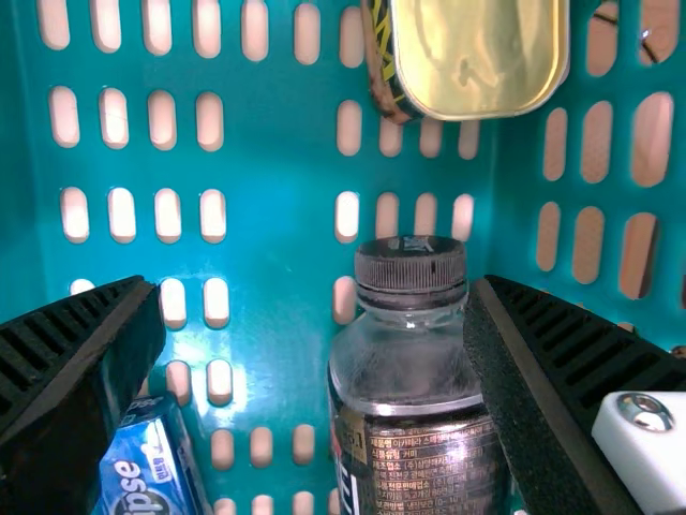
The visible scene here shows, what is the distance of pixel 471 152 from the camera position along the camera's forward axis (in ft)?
0.607

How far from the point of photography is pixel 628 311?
0.129m

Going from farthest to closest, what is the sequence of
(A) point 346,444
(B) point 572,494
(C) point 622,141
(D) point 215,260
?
(D) point 215,260 → (A) point 346,444 → (C) point 622,141 → (B) point 572,494

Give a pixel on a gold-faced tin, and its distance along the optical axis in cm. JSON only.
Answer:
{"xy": [482, 54], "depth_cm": 12.8}

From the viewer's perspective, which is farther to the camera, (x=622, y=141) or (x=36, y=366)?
(x=622, y=141)

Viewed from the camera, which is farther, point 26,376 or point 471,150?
point 471,150

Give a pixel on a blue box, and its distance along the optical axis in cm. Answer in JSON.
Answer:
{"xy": [148, 460], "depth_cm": 16.8}

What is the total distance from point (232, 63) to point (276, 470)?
0.603 feet

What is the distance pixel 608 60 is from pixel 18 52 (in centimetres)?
20.2

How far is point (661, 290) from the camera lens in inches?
4.70

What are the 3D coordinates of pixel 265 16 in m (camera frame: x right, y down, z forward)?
(-0.030, -0.090, 0.160)

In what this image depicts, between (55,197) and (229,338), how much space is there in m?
0.089

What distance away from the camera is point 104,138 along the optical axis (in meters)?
0.161

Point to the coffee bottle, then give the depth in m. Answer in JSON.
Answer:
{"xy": [413, 376], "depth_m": 0.136}

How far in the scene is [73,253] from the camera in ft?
0.551

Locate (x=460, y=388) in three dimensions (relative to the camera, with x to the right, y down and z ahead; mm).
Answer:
(37, 44, 132)

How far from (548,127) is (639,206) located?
1.87 inches

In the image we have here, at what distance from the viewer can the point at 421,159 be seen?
0.596 ft

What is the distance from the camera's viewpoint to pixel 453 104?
12.9cm

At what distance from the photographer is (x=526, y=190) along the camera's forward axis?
0.551 ft
